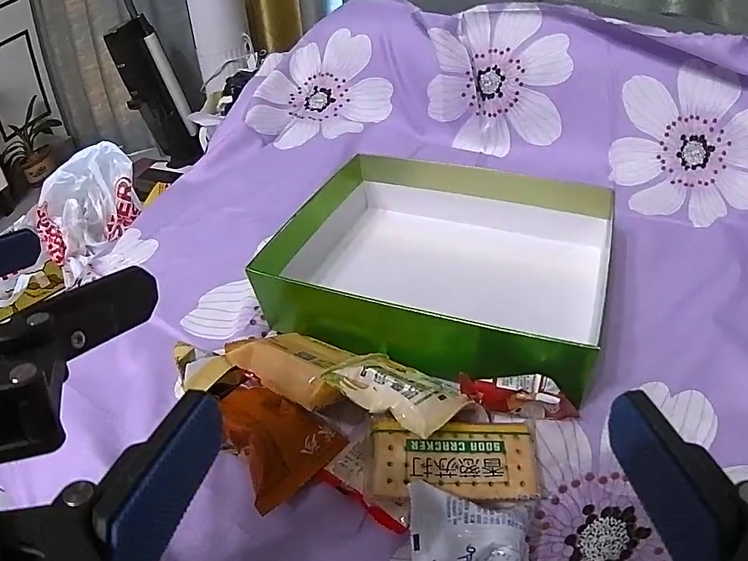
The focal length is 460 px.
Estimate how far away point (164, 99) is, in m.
1.230
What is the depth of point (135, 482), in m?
0.066
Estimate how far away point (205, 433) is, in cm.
9.2
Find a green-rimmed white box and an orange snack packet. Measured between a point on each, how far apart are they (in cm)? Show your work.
Green-rimmed white box: at (441, 268), depth ≈ 43.4 cm
Orange snack packet: at (282, 442), depth ≈ 26.2 cm
Gap across the image ≈ 14.8 cm
Depth gap = 43.4 - 26.2 = 17.2 cm
Straight-line distance = √(gap across the image² + depth gap²) = √(14.8² + 17.2²) = 22.7 cm
